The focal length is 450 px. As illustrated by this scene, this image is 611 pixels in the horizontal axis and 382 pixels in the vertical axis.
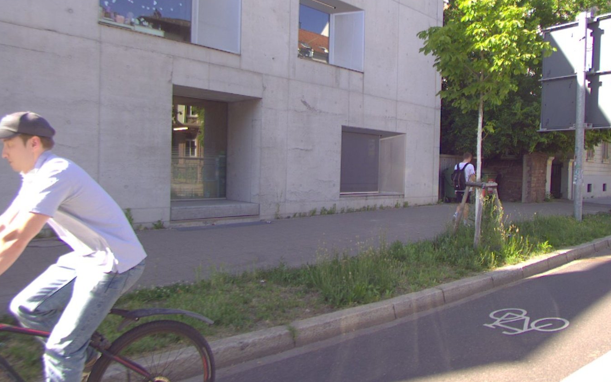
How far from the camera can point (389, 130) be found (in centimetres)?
1529

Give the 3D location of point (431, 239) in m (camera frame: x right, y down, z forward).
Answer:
(2.39, 0.89, 8.58)

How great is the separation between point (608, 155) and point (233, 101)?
2475 cm

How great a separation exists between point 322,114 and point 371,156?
9.18 ft

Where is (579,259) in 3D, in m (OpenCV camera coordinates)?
(5.04, 1.22, 8.17)

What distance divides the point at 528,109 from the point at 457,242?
38.7 feet

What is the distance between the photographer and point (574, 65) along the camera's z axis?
13.3 m

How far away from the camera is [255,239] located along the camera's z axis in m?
8.97

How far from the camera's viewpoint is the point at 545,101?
45.8 feet

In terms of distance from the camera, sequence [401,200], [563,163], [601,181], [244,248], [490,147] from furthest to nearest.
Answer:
[601,181] → [563,163] → [490,147] → [401,200] → [244,248]

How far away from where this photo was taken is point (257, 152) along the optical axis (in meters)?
11.9

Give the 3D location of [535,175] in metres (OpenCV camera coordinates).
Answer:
(10.02, -0.64, 19.31)

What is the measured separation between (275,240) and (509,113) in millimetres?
12579

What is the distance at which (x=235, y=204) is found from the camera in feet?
37.4

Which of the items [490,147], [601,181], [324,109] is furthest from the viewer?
[601,181]

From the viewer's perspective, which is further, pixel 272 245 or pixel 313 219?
pixel 313 219

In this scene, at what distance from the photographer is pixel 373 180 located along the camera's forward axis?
15173 mm

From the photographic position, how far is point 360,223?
37.0ft

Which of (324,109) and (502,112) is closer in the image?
(324,109)

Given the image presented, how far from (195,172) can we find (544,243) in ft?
28.1

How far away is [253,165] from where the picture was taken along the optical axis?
39.4 ft

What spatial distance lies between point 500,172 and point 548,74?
7.27 m

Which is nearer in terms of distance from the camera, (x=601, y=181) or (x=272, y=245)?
(x=272, y=245)
